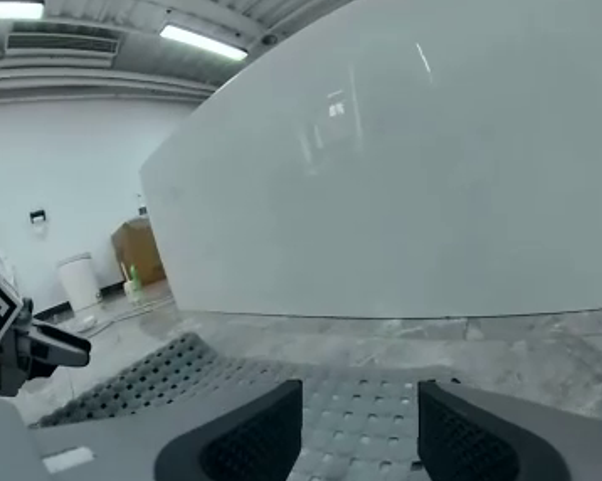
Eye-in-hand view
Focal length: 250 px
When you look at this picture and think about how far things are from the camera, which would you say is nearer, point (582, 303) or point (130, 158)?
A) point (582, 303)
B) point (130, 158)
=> A
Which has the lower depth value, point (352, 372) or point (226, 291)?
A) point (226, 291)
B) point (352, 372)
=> B
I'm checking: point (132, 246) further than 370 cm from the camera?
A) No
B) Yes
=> A
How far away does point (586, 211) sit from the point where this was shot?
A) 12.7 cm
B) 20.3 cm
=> B
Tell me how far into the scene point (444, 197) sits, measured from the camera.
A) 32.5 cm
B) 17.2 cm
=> A
